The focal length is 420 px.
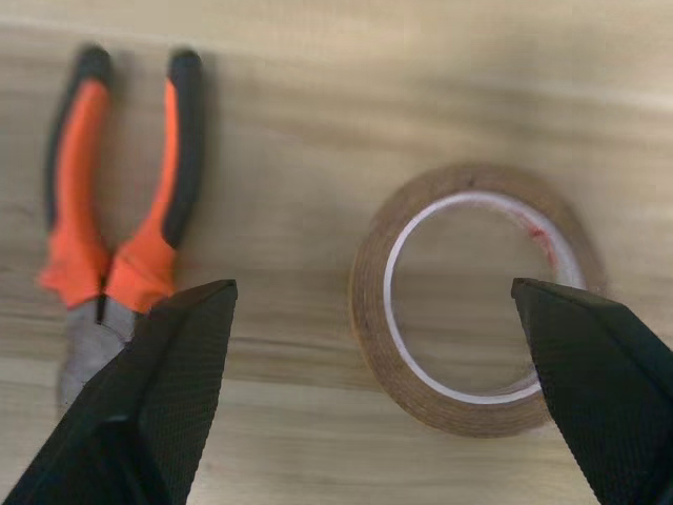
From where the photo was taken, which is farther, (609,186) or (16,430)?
(609,186)

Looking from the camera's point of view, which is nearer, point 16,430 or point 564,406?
point 564,406

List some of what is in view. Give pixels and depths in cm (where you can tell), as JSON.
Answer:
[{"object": "yellow tape ring", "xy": [478, 309]}, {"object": "pliers", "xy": [76, 237], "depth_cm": 12.8}]

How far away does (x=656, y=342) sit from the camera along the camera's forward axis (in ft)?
0.217

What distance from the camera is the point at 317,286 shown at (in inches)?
5.69

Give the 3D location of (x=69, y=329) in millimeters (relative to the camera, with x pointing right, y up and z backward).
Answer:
(-79, -23, -124)

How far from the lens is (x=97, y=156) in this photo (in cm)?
14.2

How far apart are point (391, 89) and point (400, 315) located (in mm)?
87

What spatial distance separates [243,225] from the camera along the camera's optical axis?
145 millimetres

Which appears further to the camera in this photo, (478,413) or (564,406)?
(478,413)

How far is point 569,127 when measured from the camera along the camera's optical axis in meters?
0.167

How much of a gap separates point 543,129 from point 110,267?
16.8cm

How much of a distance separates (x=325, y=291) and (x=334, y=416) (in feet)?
0.137

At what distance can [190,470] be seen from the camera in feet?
0.238

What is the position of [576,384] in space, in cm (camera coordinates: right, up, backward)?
(4.6, -2.5, -7.7)

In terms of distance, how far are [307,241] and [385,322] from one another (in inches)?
1.54

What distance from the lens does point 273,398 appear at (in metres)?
0.138

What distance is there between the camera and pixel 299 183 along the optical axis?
15.1 centimetres
